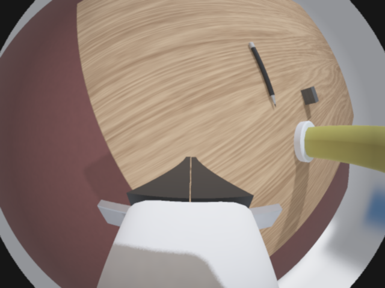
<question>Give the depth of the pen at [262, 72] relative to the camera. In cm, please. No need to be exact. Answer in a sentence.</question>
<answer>From the viewpoint of this photo, the pen at [262, 72] is 19 cm away.</answer>
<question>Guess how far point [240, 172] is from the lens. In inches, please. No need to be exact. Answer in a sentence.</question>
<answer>From where the picture was taken, point [240, 172] is about 7 in away.</answer>
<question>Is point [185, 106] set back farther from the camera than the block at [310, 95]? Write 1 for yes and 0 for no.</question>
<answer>0</answer>
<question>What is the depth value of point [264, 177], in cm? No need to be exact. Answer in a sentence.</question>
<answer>Point [264, 177] has a depth from the camera of 20 cm.</answer>
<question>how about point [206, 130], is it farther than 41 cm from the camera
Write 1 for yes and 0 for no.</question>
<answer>0</answer>
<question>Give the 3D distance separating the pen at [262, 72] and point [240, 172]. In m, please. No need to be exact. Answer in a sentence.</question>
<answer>Between the pen at [262, 72] and point [240, 172], the distance is 0.18 m.</answer>
